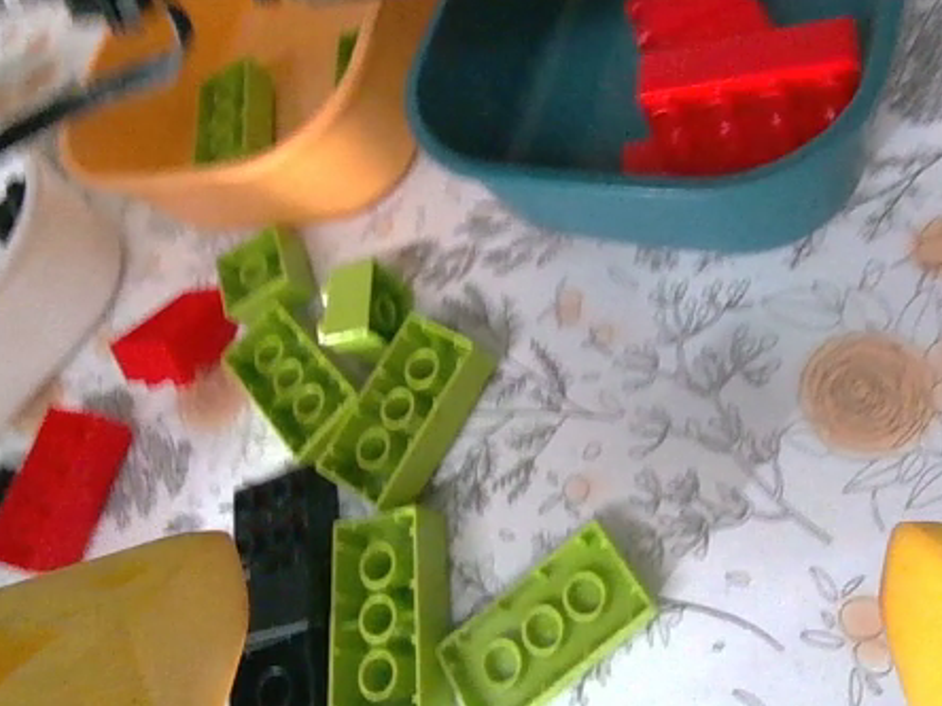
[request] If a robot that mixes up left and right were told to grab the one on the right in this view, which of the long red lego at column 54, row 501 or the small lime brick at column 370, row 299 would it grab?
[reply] the long red lego
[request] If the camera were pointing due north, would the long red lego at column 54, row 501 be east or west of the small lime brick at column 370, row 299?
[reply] west
